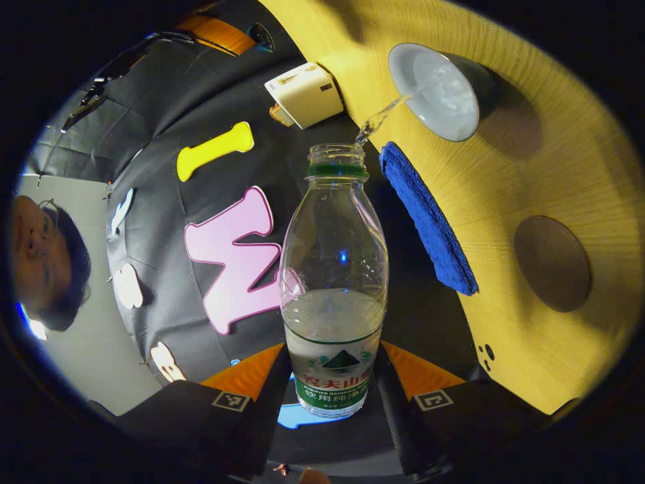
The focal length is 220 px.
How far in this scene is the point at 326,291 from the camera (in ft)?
0.306

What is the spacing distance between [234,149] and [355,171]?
58.4cm

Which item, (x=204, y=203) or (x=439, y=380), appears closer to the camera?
(x=439, y=380)

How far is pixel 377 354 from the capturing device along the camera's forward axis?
0.120 metres

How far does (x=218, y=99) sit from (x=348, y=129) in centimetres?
54.9

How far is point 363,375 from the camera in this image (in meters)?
0.103

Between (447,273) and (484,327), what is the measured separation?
143 mm

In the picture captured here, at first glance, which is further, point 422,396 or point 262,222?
point 262,222

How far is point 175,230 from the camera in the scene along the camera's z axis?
535 mm

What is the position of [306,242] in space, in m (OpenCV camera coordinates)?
(-0.007, 0.000, 0.096)

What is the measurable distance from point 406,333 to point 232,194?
0.562 meters

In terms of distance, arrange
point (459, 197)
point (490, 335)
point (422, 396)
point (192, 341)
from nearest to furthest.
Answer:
point (422, 396), point (459, 197), point (490, 335), point (192, 341)

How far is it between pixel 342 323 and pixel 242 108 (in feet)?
2.531

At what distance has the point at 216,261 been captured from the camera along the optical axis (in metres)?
0.490

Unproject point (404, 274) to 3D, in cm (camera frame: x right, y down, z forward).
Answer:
(17.5, 7.9, 44.1)

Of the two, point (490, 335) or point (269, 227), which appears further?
point (269, 227)

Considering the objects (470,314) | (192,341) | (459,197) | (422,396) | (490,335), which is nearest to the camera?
(422,396)

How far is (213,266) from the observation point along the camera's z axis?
0.496 meters

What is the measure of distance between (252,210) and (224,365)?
472 mm

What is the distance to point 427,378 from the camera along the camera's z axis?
0.077 metres

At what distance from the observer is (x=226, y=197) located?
1.698ft

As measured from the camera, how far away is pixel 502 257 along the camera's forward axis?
16.0cm

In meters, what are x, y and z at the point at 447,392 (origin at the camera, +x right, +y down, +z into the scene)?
(0.052, 0.073, 0.059)
